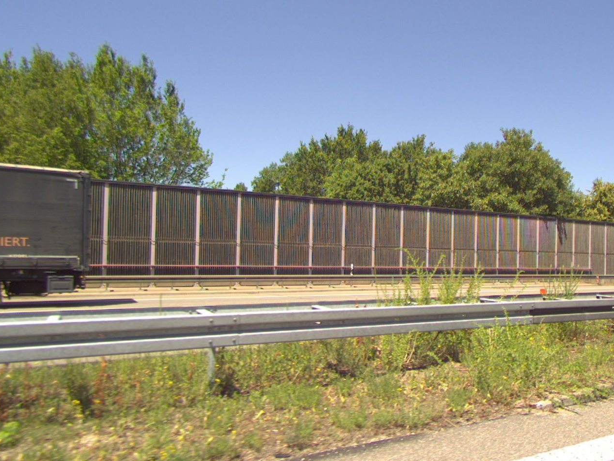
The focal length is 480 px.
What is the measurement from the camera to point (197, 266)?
945 inches

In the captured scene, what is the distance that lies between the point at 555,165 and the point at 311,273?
76.6 ft

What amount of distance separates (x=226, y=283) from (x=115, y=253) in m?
8.93

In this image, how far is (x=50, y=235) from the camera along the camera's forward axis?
48.8 ft

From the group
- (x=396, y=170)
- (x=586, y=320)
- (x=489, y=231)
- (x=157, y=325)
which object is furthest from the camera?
(x=396, y=170)

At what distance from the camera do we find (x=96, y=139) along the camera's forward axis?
23778 millimetres

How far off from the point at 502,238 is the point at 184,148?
21873mm

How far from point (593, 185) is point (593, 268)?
41.3 feet

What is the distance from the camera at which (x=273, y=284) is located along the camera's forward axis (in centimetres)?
2484

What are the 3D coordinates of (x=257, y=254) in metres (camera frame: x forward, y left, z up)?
(25.24, 2.48, -1.23)

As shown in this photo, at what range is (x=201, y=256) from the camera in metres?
24.2

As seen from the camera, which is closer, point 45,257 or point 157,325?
point 157,325

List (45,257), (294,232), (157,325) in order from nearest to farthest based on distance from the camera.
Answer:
(157,325) → (45,257) → (294,232)

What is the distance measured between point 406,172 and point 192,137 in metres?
21.8

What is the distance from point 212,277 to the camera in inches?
907

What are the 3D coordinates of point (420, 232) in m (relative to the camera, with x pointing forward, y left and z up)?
(29.38, -7.10, -0.11)

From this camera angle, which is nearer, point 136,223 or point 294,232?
point 136,223

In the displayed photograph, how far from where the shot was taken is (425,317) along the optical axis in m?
5.53

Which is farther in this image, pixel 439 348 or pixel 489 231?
pixel 489 231

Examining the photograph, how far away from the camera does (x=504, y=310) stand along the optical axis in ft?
19.1

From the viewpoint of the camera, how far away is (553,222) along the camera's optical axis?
1353 inches

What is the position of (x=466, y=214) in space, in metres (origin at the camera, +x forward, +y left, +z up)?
(31.05, -10.67, 1.05)

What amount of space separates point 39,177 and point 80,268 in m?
2.79
